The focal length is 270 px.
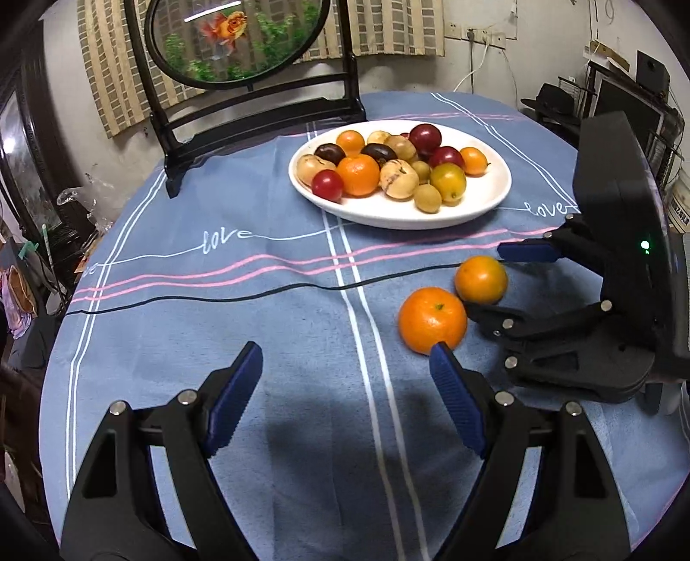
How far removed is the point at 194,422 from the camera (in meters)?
0.063

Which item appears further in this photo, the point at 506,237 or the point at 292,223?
the point at 292,223

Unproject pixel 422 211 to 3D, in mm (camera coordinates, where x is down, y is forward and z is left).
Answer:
(-60, 243, -75)

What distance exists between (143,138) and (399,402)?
135.0 cm

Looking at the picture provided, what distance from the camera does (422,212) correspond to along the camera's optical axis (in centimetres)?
24.2

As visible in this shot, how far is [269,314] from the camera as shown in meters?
0.192

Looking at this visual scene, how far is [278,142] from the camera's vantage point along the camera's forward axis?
40.1 centimetres

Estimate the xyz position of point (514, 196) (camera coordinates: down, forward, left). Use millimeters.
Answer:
(-90, 256, -199)

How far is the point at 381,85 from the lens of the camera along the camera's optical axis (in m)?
0.890

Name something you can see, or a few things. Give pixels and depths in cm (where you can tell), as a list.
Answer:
- round goldfish panel (233,39)
- tangerine (432,320): 14.6 cm
- thin black cable (217,300)
- white plate (492,196)
- monitor (625,99)
- smooth yellow-orange fruit (481,279): 16.2 cm

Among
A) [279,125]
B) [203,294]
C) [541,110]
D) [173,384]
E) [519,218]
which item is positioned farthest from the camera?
[541,110]

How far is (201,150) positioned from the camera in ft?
1.270

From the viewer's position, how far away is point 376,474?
0.115 m

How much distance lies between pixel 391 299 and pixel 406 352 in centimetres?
4.3

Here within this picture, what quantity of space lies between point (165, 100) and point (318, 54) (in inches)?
25.10

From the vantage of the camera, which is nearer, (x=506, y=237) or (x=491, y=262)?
(x=491, y=262)

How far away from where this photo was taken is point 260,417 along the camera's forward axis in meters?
0.142

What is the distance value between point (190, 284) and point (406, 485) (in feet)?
0.769
